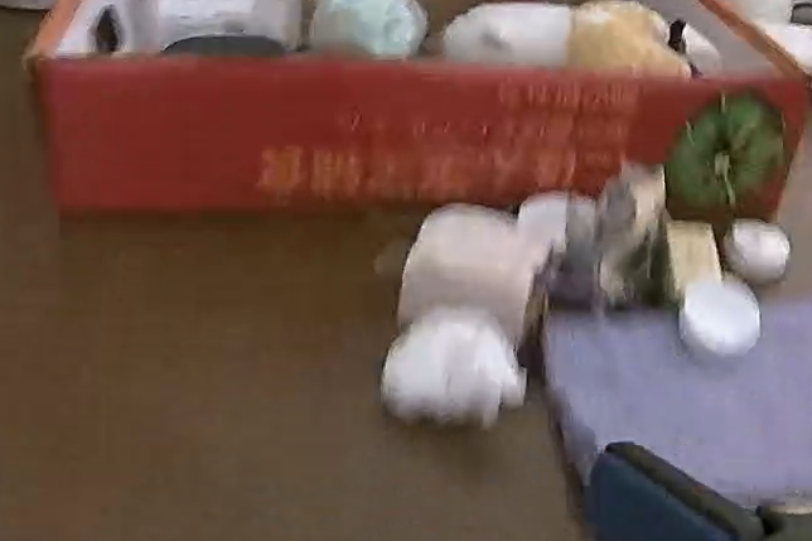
For someone facing the lens head-on, which arm, left or right, would have to reach across their body to touch the small white disc seen at (759,250)?
Right
Counting objects from the left edge of the photo, would the round white lid seen at (721,323) be counted before the white crumpled wad seen at (448,373)?
No
If you flipped this picture across its vertical axis, on which side of the white crumpled wad seen at (448,373) would the round white lid seen at (721,323) be: left or right?
Left
